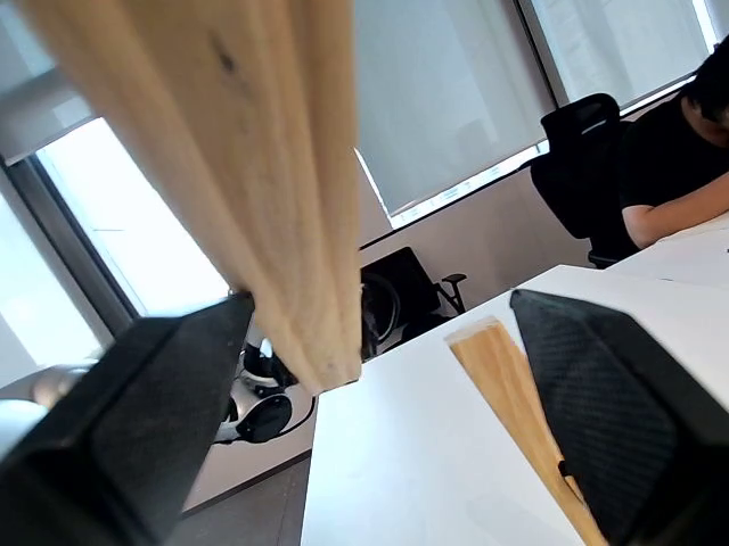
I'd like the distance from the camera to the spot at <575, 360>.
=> 2.8 in
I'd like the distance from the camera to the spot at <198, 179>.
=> 3.3 in
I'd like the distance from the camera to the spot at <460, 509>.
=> 14.5 in
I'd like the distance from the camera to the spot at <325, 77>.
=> 3.1 in
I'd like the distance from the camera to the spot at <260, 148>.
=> 3.2 in
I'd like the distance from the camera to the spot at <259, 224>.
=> 3.6 in
